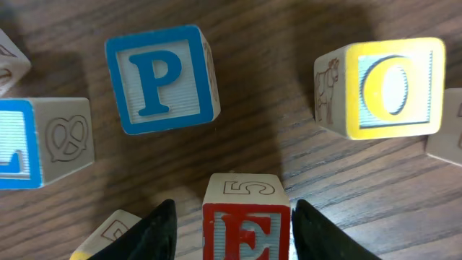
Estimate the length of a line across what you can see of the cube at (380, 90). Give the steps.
Real size ~ 2.9 cm
Edge pixels: (377, 42), (384, 137)
Size in the image = sqrt((384 - 377)**2 + (137 - 42)**2) = 95 px
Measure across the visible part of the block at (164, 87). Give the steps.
Real size ~ 3.0 cm
Edge pixels: (155, 31), (171, 128)
Size in the image = sqrt((171 - 155)**2 + (128 - 31)**2) = 98 px
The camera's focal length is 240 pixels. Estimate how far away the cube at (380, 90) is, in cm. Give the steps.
Depth = focal length * real size / size in the image = 240 * 2.9 / 95 = 7.3 cm
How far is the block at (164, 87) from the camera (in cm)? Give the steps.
Depth = focal length * real size / size in the image = 240 * 3.0 / 98 = 7.3 cm
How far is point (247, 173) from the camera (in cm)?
10.7
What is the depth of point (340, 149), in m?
0.105
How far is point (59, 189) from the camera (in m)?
0.110
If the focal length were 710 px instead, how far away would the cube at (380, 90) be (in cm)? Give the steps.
Depth = focal length * real size / size in the image = 710 * 2.9 / 95 = 21.7 cm
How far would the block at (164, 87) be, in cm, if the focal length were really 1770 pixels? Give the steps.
Depth = focal length * real size / size in the image = 1770 * 3.0 / 98 = 54.2 cm
